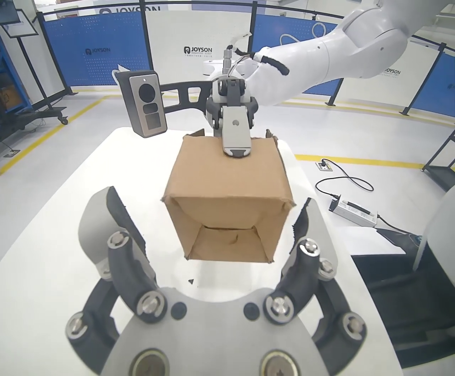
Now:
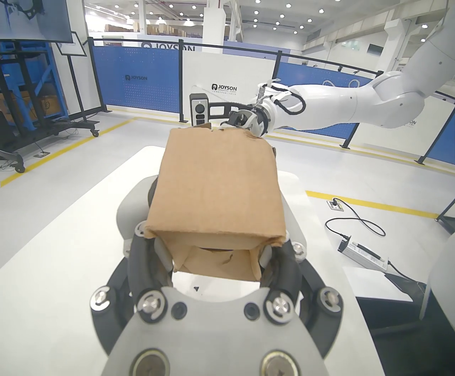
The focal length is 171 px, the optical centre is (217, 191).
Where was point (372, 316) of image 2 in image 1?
[367, 270]
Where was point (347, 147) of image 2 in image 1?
[332, 104]
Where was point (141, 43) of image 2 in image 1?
[99, 9]
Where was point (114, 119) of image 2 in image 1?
[82, 102]
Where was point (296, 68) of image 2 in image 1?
[274, 20]
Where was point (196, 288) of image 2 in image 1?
[191, 281]
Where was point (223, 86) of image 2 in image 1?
[197, 48]
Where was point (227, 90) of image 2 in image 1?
[202, 52]
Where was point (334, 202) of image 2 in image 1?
[322, 162]
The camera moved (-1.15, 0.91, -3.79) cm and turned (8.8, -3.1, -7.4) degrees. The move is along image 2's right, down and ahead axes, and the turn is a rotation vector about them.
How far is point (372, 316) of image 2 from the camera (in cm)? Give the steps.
In image 1: (367, 270)
Lens distortion: too large to triangulate
Depth by eye ≈ 49.7 cm
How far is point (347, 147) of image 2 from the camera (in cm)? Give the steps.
In image 1: (332, 104)
Lens distortion: too large to triangulate
Depth by eye ≈ 285.5 cm
